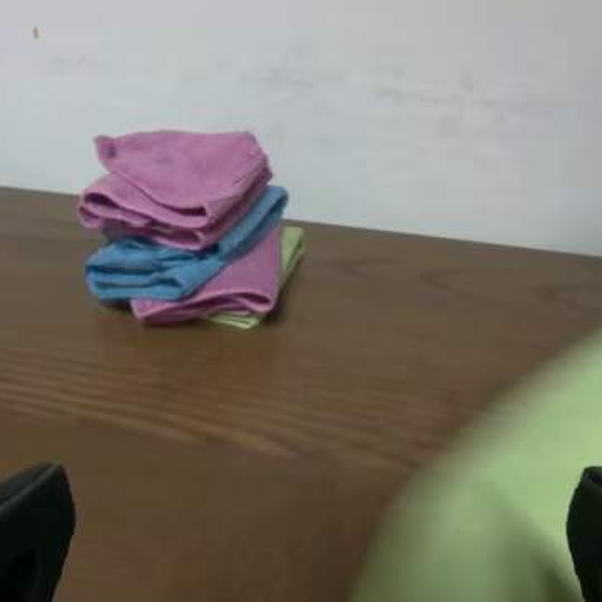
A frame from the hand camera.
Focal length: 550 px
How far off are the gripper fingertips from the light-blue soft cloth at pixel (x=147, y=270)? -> Roughly 13.4 inches.
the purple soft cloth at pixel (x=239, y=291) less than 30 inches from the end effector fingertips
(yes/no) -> Yes.
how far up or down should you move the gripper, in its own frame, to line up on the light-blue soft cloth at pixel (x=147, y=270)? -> 3.3 inches down.
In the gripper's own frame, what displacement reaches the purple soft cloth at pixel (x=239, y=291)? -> 2.2 inches left, then 4.0 inches down, then 11.8 inches forward.
